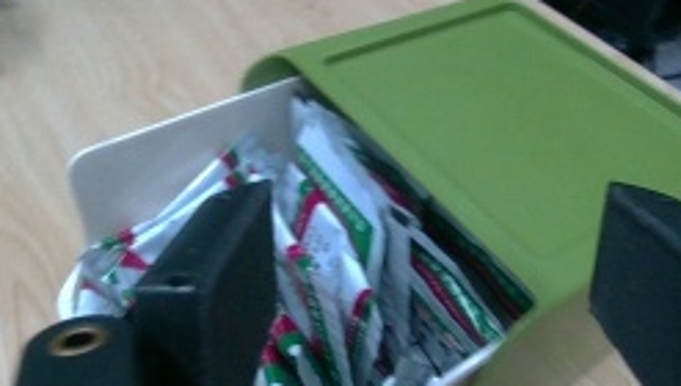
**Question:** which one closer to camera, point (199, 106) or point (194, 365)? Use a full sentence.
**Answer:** For point (199, 106) versus point (194, 365), closer to the camera is point (194, 365).

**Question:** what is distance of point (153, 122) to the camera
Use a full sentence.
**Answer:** Relative to the camera, point (153, 122) sits at a depth of 402 millimeters.

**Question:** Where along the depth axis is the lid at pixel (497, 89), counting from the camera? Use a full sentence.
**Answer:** The lid at pixel (497, 89) lies at roughly 232 millimeters from the camera.

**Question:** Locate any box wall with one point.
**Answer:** (153, 153)

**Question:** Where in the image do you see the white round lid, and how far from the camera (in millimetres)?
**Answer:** This image doesn't seem to have a white round lid in it.

